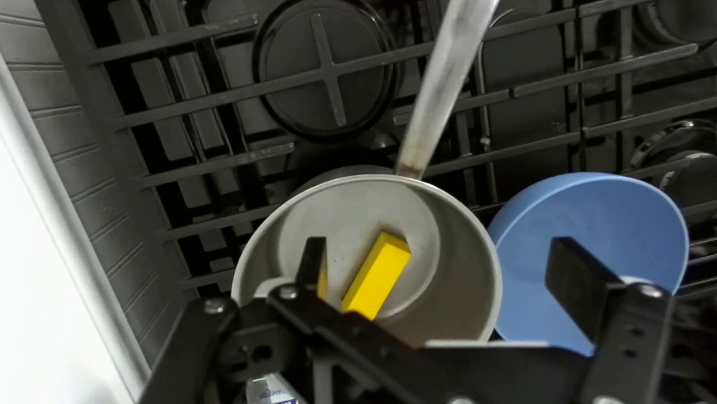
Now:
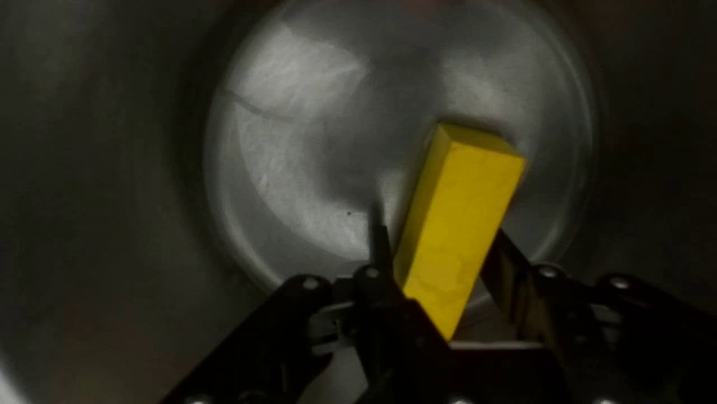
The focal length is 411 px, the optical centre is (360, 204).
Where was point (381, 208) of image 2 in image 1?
[358, 269]
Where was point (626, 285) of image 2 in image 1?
on the gripper
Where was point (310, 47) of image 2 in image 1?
[343, 201]
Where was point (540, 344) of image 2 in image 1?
on the gripper
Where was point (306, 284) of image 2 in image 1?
on the gripper
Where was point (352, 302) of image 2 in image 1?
on the gripper
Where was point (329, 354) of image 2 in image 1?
on the gripper
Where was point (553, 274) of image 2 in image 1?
on the gripper
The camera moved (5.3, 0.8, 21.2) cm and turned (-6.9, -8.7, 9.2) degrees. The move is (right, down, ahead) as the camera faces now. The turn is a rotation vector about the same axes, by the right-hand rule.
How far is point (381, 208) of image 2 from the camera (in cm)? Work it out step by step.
In image 1: (358, 269)
Lens distortion: small
Corrected for the turn = (358, 269) rotated by (6.9, 8.7, -9.2) degrees = (427, 214)
Shift in x = 427 - 381 = 46 px
Pixels from centre = 427 - 360 = 67 px
Depth = (focal length × move right - pixels from centre × move ahead) / shift = (411 × 5.3 - 67 × 21.2) / 46 = (2178.3 - 1420.4) / 46 = 757.9 / 46 = 16.5 cm
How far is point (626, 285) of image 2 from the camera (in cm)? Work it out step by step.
In image 1: it moves with the camera, so can't triangulate
Estimated depth ≈ 11.6 cm
